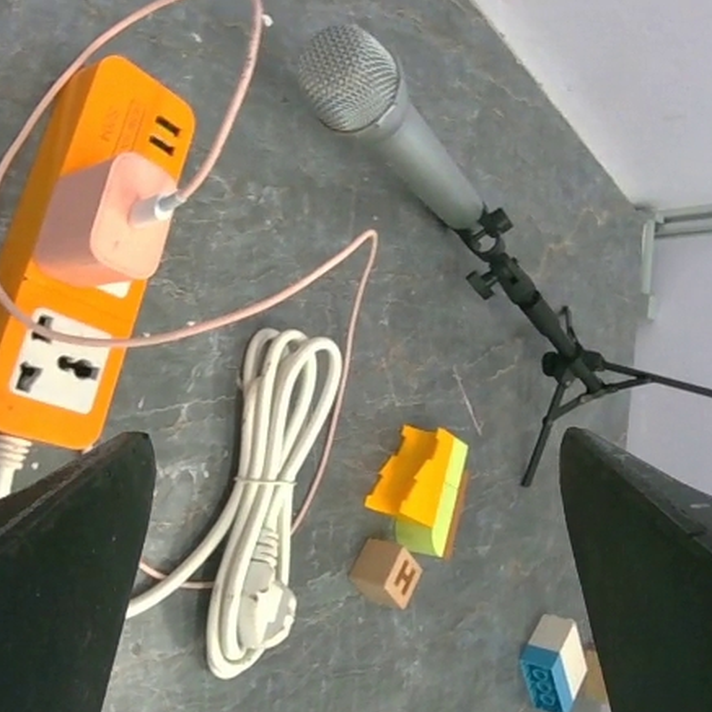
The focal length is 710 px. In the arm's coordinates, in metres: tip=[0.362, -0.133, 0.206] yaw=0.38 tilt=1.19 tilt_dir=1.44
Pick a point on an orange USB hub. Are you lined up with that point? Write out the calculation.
Orange USB hub: pixel (33, 390)
Going straight down, the gripper lands at: (7, 431)
Gap right in the picture ≈ 0.009 m
Gap up in the picture ≈ 0.015 m
Picture right, in the arm's axes = (cos(yaw), sin(yaw)) = (cos(0.38), sin(0.38)) = (0.929, 0.371)
Picture up, in the arm's axes = (-sin(yaw), cos(yaw)) = (-0.371, 0.929)
Move = gap right × picture right + gap up × picture up = 0.009 × (0.929, 0.371) + 0.015 × (-0.371, 0.929) = (0.003, 0.017) m
New position = tip + move = (0.362, -0.133) + (0.003, 0.017) = (0.365, -0.116) m
Length of the move = √(0.003² + 0.017²) = 0.017 m
Lined up (within 0.02 m)? 0.017 < 0.02, so yes
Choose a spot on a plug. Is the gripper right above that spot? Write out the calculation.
Plug: pixel (105, 227)
Going straight down, the gripper lands at: (7, 431)
Gap right in the picture ≈ 0.012 m
Gap up in the picture ≈ 0.070 m
Picture right, in the arm's axes = (cos(yaw), sin(yaw)) = (cos(0.38), sin(0.38)) = (0.929, 0.371)
Picture up, in the arm's axes = (-sin(yaw), cos(yaw)) = (-0.371, 0.929)
Move = gap right × picture right + gap up × picture up = 0.012 × (0.929, 0.371) + 0.070 × (-0.371, 0.929) = (-0.015, 0.069) m
New position = tip + move = (0.362, -0.133) + (-0.015, 0.069) = (0.347, -0.064) m
Length of the move = √((-0.015)² + 0.069²) = 0.071 m
Lined up (within 0.02 m)? 0.071 ≥ 0.02, so no
